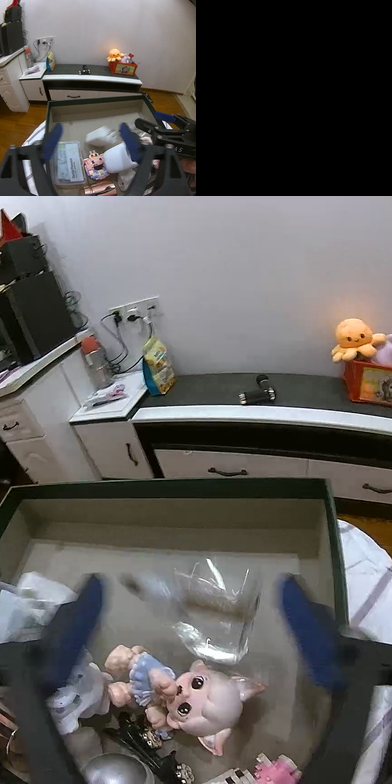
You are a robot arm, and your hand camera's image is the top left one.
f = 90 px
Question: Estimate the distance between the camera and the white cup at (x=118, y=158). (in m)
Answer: ~0.126 m

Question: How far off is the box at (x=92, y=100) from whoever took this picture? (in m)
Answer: ~0.226 m

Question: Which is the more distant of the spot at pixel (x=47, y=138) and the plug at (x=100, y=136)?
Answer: The plug at (x=100, y=136)

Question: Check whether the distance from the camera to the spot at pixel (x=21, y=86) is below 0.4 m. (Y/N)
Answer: N

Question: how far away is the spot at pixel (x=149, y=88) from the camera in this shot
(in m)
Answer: ~1.689 m

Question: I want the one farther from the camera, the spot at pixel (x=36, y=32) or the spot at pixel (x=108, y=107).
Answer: The spot at pixel (x=36, y=32)

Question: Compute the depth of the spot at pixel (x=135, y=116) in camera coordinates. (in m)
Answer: ~0.275 m

